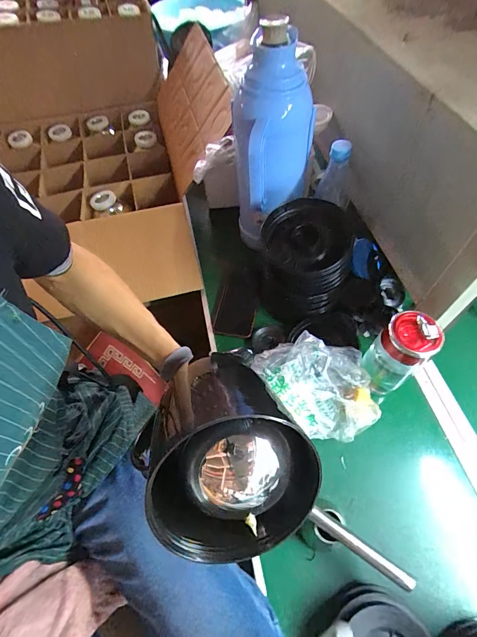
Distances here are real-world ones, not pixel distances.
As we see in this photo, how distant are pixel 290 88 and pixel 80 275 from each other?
1.396 feet

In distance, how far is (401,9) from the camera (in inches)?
25.88

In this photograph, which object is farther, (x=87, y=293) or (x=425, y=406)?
(x=425, y=406)

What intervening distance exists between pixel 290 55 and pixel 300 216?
211mm

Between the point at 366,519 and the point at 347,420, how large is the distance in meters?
0.14

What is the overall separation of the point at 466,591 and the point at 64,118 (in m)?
1.30

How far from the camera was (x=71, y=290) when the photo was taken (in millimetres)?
413

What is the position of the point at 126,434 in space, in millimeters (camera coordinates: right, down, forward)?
(-157, 164, 456)

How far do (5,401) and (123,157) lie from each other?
743 mm

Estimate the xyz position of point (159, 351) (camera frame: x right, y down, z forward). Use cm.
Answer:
(-10.3, 4.3, 42.0)

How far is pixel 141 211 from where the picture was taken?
0.71 m

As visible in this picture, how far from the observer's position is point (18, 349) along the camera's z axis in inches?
9.88

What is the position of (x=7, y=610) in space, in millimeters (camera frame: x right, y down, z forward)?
(-256, 323, 358)

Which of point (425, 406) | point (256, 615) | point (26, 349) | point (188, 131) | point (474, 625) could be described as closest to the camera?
point (26, 349)

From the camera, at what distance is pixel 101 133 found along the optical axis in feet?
2.92

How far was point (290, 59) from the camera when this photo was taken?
436 millimetres

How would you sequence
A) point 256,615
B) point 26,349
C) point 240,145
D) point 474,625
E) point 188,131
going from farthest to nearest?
point 188,131 → point 240,145 → point 474,625 → point 256,615 → point 26,349

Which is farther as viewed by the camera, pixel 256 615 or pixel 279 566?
pixel 279 566

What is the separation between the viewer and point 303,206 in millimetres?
531

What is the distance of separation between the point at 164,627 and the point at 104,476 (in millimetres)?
176

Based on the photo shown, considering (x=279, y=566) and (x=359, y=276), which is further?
(x=359, y=276)

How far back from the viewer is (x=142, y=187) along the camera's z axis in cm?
76.2

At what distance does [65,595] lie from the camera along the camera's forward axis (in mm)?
391
